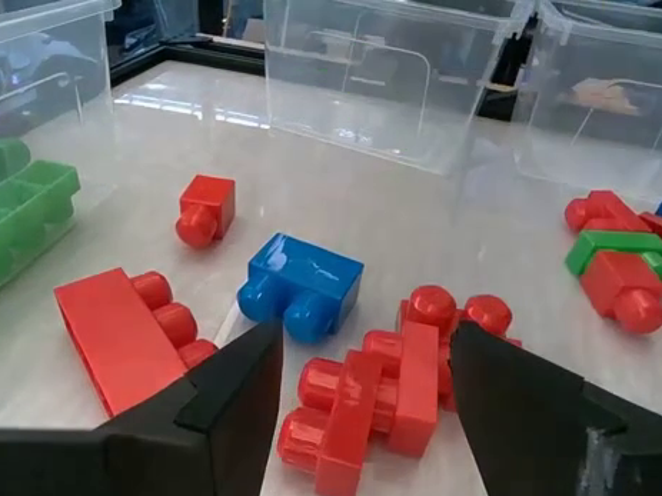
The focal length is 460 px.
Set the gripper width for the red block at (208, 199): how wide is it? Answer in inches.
1.5 in

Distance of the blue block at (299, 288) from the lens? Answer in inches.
11.0 in

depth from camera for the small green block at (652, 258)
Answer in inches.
13.1 in

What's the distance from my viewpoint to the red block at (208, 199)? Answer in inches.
13.2 in

